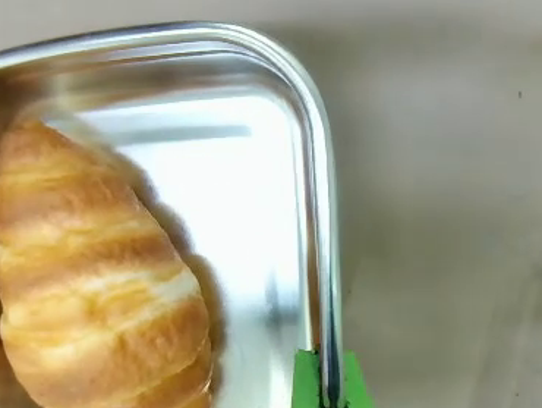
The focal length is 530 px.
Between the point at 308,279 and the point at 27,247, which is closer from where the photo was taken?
the point at 27,247

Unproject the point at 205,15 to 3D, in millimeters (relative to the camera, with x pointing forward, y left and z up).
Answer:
(169, 22, 63)

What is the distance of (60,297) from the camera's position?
0.148 meters

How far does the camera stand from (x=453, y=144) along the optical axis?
0.168 metres

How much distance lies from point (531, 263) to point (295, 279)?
8.4 cm

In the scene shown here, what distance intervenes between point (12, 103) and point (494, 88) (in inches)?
6.15

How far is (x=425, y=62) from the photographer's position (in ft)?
0.537

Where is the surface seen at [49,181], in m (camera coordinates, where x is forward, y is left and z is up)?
(0.156, 0.069, 0.007)

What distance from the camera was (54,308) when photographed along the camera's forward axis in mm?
147

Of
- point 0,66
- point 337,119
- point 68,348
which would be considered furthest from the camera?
point 337,119

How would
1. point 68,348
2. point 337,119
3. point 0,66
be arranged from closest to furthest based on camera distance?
point 0,66
point 68,348
point 337,119

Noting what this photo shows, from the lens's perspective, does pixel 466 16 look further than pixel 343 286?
No

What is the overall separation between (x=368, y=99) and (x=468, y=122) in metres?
0.034

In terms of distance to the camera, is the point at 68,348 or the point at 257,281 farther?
the point at 257,281

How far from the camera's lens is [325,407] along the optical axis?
126mm

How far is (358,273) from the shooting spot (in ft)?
0.591

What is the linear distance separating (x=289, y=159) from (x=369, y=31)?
0.049 meters

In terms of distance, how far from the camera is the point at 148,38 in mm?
125

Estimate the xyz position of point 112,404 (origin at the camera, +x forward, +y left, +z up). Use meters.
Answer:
(0.156, 0.051, -0.063)

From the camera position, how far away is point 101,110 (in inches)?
6.52

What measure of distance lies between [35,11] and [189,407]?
5.99 inches

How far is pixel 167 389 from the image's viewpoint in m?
0.162
